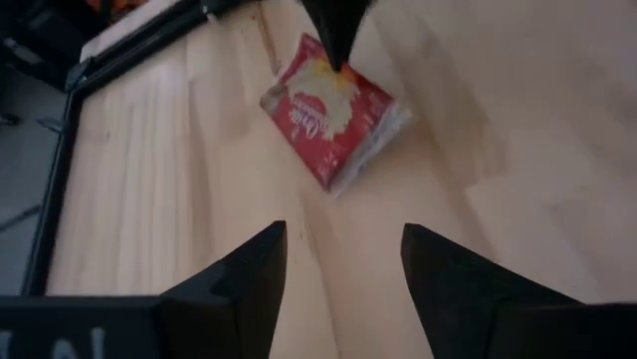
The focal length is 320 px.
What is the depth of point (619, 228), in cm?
21.2
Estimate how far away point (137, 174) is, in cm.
44.5
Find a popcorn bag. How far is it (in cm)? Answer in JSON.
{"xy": [336, 116], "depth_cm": 30.3}
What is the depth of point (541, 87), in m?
0.27
